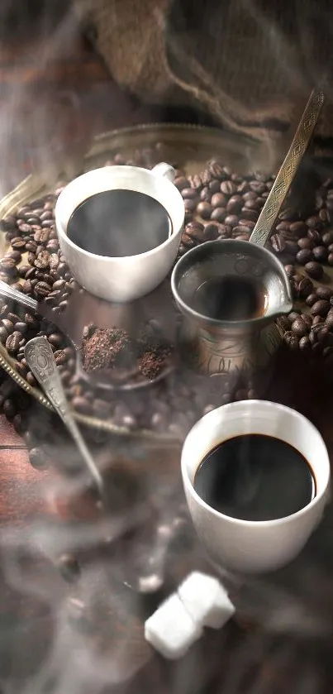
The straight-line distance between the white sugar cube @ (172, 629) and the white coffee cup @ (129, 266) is 16 centimeters.
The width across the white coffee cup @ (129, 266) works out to 6 centimeters.
